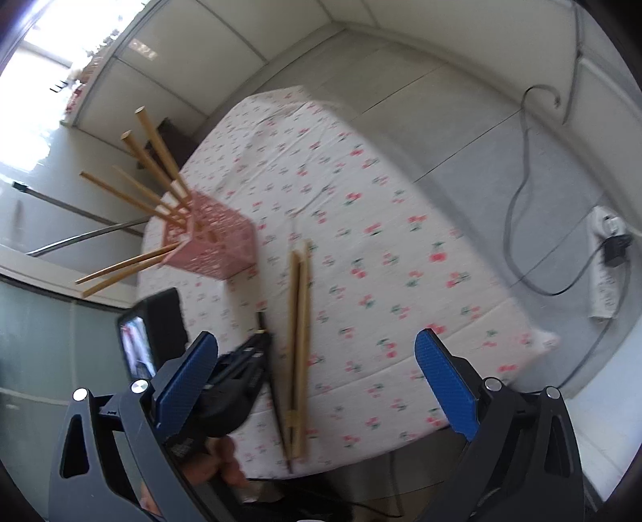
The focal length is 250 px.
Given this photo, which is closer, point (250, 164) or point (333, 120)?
point (333, 120)

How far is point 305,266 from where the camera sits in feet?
0.864

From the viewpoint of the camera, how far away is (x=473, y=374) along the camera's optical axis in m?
0.071

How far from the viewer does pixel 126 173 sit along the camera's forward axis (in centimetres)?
85.6

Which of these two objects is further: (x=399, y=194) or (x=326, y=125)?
(x=326, y=125)

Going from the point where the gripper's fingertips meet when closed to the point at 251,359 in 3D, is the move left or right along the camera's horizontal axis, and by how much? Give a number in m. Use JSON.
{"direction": "left", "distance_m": 0.056}

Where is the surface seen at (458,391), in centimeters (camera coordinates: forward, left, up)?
(6.7, -4.9, -4.4)

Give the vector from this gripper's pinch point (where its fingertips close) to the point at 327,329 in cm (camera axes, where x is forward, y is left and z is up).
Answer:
(10.5, -0.9, -2.5)

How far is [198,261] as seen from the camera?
26.4 cm

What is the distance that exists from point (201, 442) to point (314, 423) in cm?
13.2

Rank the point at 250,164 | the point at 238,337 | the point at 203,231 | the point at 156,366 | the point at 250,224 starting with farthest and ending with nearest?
the point at 250,164 > the point at 250,224 > the point at 238,337 > the point at 203,231 > the point at 156,366

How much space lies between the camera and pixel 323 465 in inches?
7.67

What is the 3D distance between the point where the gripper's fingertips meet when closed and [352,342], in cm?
10.0

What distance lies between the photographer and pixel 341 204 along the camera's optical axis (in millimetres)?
260

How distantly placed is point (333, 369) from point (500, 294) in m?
0.165

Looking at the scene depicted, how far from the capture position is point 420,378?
17.8 cm

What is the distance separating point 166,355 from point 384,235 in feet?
0.673

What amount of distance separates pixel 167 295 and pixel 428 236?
0.696 feet

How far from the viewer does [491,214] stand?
39.4 centimetres

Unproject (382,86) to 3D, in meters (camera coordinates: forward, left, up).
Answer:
(0.609, -0.207, 0.565)

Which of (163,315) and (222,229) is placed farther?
(222,229)

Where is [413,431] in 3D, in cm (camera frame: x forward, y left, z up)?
(16.7, -8.4, -14.3)

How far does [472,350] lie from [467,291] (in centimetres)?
4.9

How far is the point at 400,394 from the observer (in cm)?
18.2

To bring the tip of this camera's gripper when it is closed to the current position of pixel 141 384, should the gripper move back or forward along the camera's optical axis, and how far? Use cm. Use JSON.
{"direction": "back", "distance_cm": 6.7}

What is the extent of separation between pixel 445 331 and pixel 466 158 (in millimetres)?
455

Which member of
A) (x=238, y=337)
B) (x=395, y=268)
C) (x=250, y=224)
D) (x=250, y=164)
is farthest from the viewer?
(x=250, y=164)
